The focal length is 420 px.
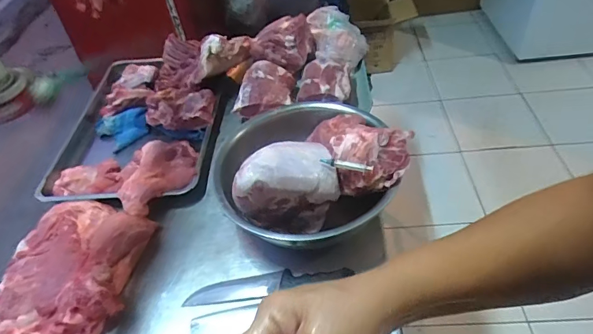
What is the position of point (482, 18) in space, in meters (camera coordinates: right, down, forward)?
(1.114, -0.892, 2.535)

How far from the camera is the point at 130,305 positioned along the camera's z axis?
79.7 centimetres

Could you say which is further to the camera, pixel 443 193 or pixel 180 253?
pixel 443 193

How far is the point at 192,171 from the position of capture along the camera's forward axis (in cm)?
99.4

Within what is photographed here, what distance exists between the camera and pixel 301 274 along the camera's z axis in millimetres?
782

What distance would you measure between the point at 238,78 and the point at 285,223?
26.19 inches

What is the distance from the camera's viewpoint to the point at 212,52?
1.108 meters

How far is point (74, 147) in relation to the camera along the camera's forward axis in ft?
4.141

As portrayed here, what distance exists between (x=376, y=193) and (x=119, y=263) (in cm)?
50.9

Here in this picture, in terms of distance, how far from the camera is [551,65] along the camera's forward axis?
2255 millimetres

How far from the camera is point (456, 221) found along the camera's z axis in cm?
161.5

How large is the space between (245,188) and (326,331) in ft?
1.509

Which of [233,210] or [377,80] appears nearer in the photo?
[233,210]

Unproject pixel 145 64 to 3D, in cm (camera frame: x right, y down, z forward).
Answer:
(-46.3, -31.6, 130.1)

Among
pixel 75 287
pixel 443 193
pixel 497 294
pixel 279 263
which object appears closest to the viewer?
pixel 497 294

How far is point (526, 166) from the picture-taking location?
183.2 cm

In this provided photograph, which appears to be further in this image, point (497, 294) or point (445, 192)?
point (445, 192)

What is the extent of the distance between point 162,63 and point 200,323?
2.768ft

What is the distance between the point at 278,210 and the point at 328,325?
1.617 ft

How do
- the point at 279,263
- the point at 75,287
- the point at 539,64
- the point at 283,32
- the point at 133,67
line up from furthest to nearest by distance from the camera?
the point at 539,64
the point at 133,67
the point at 283,32
the point at 279,263
the point at 75,287

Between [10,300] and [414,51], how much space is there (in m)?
2.275

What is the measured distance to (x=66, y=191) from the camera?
992 mm

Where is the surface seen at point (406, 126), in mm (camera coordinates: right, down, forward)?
(532, -198, 2056)
